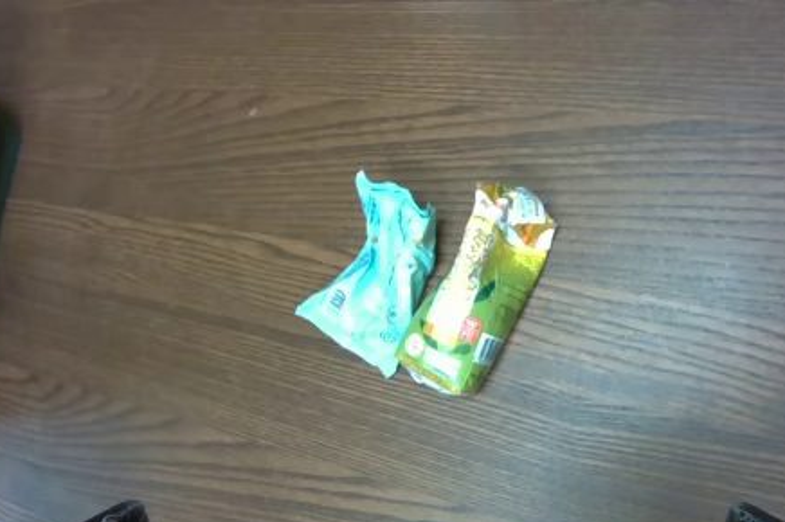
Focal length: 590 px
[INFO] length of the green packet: 5.5 inches
